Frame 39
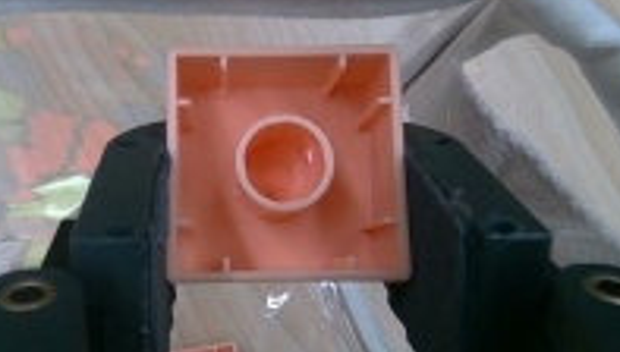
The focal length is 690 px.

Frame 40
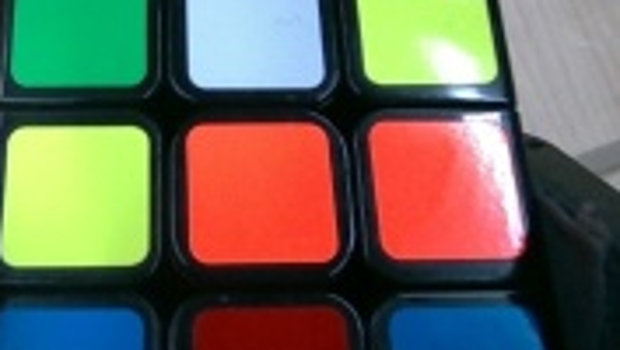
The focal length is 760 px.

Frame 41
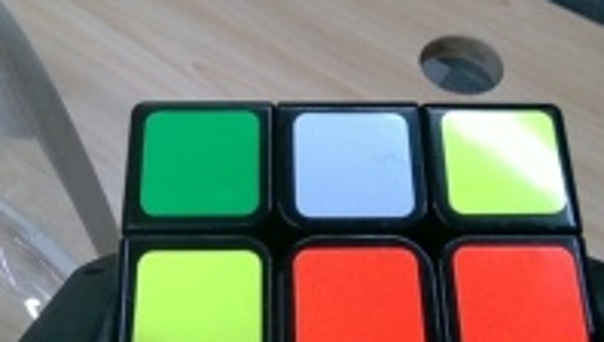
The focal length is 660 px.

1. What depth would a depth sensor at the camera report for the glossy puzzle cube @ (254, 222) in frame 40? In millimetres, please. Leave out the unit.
76
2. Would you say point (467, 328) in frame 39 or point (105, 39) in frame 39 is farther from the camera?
point (105, 39) in frame 39
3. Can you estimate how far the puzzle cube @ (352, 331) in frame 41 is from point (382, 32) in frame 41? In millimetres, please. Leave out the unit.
361
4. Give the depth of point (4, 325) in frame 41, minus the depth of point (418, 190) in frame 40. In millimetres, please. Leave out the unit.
207
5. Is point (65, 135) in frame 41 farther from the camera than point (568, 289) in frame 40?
Yes.
